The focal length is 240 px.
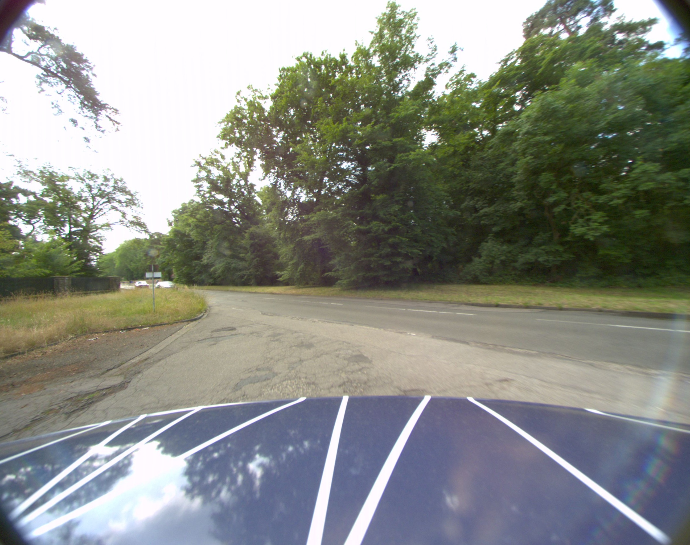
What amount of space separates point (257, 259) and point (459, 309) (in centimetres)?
2585

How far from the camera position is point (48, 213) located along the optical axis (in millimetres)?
29429

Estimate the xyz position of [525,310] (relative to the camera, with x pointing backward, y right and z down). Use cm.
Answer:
(-976, 721, 142)

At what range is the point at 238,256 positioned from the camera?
33280 millimetres

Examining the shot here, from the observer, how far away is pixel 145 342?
701 cm

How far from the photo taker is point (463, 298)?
42.0 feet

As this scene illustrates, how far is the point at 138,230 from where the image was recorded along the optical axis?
47386mm

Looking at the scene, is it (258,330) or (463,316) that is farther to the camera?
(463,316)

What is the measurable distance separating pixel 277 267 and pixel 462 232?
23.5 m

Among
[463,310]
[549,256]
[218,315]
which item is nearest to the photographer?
[463,310]

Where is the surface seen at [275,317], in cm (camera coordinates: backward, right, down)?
(-1004, -294, 175)

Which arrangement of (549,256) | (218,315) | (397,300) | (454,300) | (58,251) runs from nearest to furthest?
(218,315) → (454,300) → (397,300) → (549,256) → (58,251)

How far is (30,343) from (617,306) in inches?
700

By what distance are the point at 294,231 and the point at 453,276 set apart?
49.3ft

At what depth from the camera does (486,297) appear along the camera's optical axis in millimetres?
12667

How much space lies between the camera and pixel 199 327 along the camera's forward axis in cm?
911

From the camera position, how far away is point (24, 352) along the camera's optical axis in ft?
18.4

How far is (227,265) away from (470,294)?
2801 centimetres

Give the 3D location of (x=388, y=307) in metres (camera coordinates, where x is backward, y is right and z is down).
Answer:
(-12.27, 2.15, 1.62)

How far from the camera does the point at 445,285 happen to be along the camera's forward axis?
19.4m

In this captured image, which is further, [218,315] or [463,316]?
[218,315]

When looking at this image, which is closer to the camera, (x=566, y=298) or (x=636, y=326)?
(x=636, y=326)

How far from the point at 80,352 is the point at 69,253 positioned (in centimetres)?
2918
